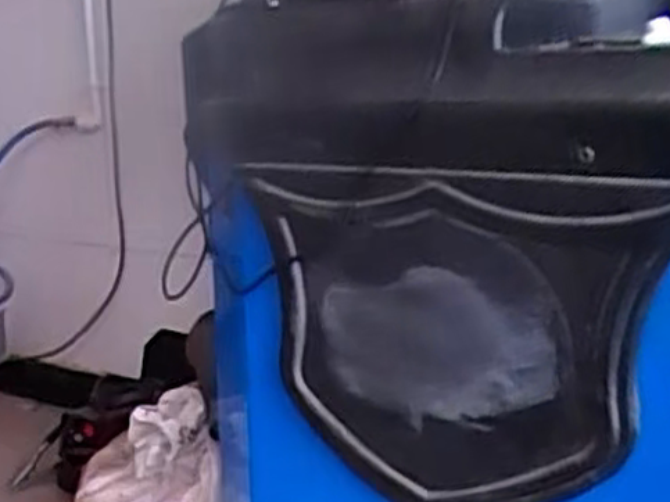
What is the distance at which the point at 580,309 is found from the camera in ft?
2.796

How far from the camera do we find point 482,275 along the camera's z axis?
89.3 centimetres

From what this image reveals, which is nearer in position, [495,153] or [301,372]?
[495,153]

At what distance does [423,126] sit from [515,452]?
301 mm

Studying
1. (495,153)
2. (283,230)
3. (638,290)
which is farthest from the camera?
(283,230)

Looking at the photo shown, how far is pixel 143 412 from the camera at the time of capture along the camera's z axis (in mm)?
1318

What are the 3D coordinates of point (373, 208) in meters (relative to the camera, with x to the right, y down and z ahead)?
(0.035, -0.038, 0.951)

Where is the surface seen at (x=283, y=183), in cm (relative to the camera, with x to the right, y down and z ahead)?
(-5.2, -6.7, 101.2)

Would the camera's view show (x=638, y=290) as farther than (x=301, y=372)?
No

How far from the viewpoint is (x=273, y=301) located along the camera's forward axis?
3.478ft

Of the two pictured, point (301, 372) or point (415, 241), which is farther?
point (301, 372)

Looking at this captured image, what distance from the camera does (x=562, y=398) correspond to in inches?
34.30

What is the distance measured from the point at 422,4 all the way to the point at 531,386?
0.387 m

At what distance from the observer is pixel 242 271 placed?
3.610 ft

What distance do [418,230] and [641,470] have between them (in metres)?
0.272

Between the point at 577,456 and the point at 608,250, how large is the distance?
177 millimetres

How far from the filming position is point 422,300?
0.921 meters

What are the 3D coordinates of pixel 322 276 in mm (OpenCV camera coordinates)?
(-13, 26, 989)

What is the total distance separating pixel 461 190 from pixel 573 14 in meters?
0.225

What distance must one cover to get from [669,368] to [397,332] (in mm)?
238

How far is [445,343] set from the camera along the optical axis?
915mm

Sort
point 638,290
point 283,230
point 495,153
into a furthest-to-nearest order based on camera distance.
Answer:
point 283,230
point 495,153
point 638,290

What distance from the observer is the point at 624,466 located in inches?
33.19
